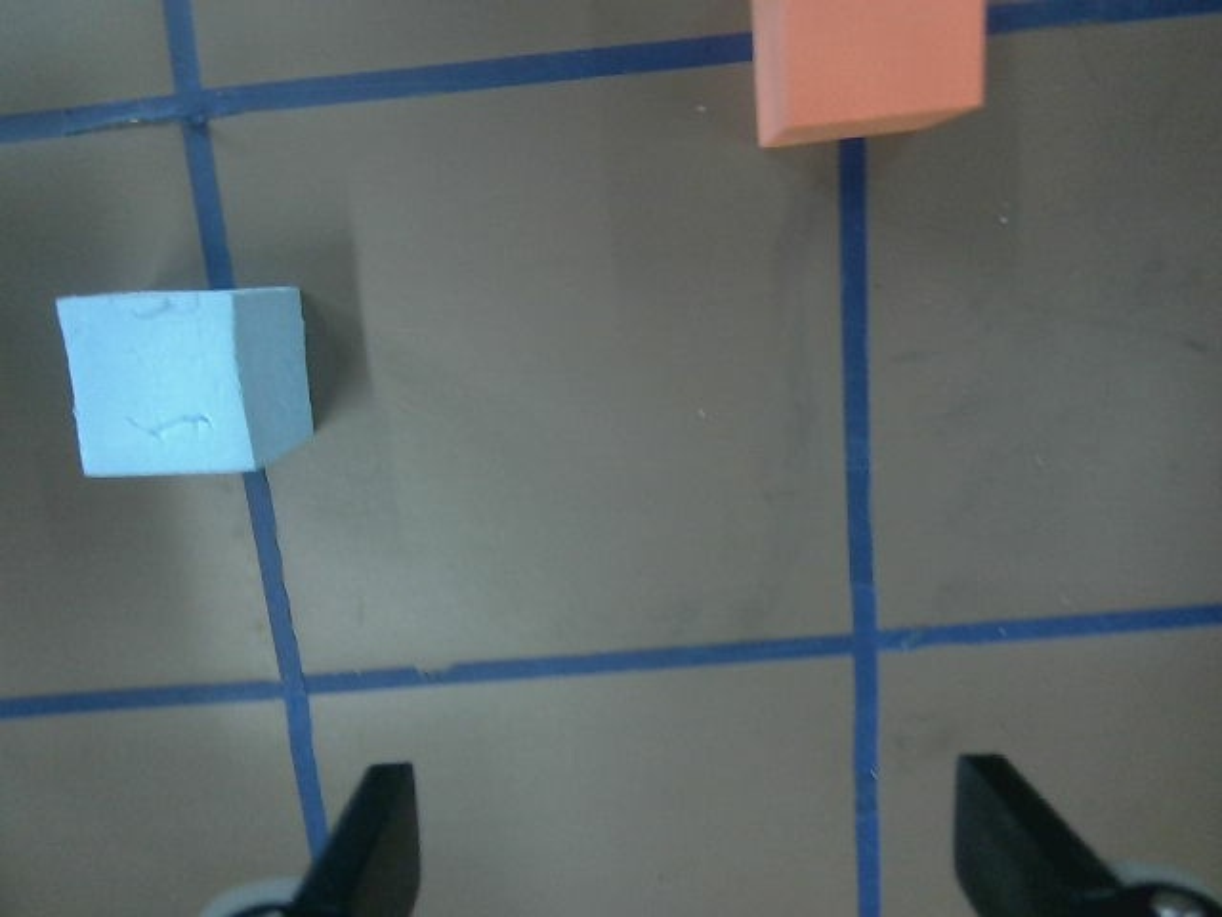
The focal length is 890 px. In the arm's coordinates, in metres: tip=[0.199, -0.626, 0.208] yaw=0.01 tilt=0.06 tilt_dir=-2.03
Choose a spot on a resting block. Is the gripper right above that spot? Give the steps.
Resting block: at (188, 381)
Going straight down, the gripper lands at: (659, 517)
Offset right in the image ≈ -0.154 m
Offset up in the image ≈ 0.064 m
Image right, in the arm's axes = (cos(yaw), sin(yaw)) = (cos(0.01), sin(0.01)) = (1.000, 0.010)
Image up, in the arm's axes = (-sin(yaw), cos(yaw)) = (-0.010, 1.000)
Move = offset right × image right + offset up × image up = -0.154 × (1.000, 0.010) + 0.064 × (-0.010, 1.000) = (-0.155, 0.062) m
Goal = tip + move = (0.199, -0.626) + (-0.155, 0.062) = (0.044, -0.564) m
Distance to move = √((-0.155)² + 0.062²) = 0.167 m
Lined up (within 0.02 m)? 0.167 ≥ 0.02, so no
